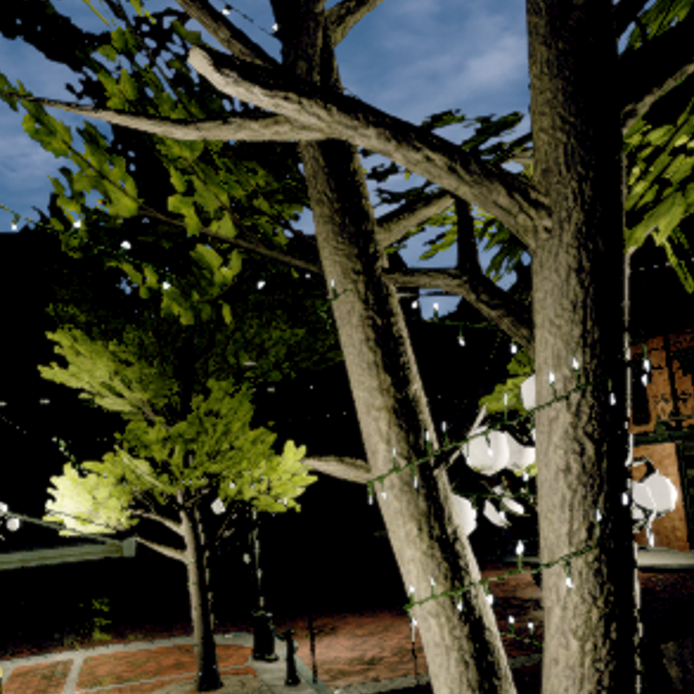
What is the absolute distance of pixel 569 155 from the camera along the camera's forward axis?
269 centimetres

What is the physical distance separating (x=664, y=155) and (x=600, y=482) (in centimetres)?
140

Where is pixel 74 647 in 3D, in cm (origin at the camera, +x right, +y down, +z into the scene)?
(-654, 732, 1797)

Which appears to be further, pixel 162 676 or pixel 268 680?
pixel 162 676

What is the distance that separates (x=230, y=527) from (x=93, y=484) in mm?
2469

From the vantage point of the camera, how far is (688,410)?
78.6ft

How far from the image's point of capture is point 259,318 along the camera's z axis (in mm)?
12549

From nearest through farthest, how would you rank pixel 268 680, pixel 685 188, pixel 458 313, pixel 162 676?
pixel 685 188
pixel 268 680
pixel 162 676
pixel 458 313

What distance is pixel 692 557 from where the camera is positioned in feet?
73.4

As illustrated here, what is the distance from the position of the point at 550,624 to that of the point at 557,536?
0.35m

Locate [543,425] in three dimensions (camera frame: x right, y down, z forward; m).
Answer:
(0.72, 0.30, 2.74)

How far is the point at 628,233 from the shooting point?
2.96 meters

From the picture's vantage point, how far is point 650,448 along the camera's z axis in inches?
1006

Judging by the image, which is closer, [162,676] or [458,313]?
[162,676]

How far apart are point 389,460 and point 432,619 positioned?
71 centimetres

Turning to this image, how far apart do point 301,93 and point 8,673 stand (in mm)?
16043

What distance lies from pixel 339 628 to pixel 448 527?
49.7ft

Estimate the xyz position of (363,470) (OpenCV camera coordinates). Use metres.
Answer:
(0.08, 0.60, 3.55)

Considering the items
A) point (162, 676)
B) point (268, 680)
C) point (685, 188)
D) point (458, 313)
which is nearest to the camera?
point (685, 188)

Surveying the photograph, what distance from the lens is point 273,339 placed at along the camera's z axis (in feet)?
41.4

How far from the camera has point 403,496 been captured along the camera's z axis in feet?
11.0

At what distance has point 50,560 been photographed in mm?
6036
